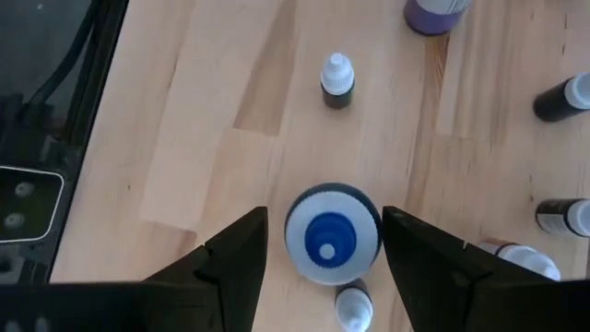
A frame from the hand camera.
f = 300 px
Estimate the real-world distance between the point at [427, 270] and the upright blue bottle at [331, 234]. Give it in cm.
roughly 2.7 cm
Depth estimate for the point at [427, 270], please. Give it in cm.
roughly 7.5 cm
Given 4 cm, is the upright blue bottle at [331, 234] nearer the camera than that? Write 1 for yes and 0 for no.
0
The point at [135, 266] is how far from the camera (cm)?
roughly 19.1 cm
